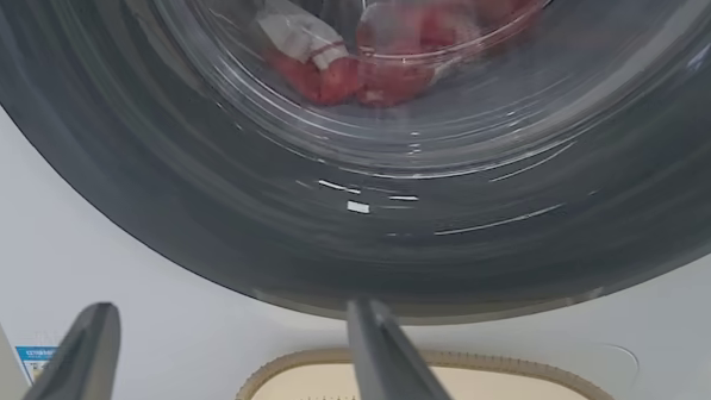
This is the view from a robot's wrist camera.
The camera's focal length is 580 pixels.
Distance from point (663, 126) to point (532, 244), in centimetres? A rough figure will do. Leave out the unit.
9
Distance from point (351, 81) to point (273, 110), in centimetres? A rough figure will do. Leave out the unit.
5
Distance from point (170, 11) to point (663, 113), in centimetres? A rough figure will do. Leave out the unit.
27
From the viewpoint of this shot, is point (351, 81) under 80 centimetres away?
yep
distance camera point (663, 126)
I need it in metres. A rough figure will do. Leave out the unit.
0.34
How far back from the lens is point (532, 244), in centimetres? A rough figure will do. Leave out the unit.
36
